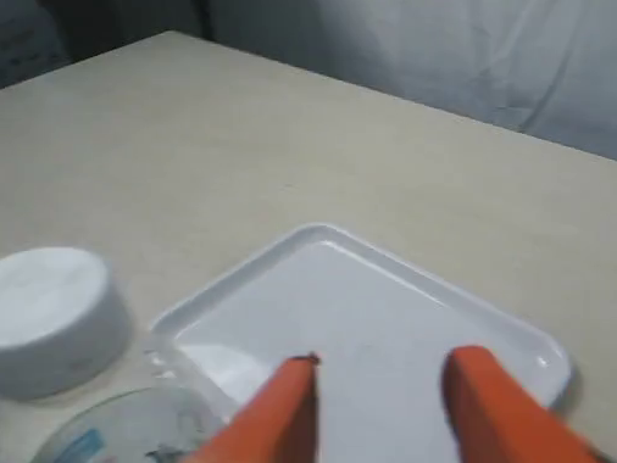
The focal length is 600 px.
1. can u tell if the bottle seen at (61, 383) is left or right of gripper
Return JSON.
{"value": "left"}
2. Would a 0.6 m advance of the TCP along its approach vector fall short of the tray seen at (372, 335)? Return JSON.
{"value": false}
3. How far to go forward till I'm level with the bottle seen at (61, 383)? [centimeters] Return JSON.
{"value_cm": 3.3}
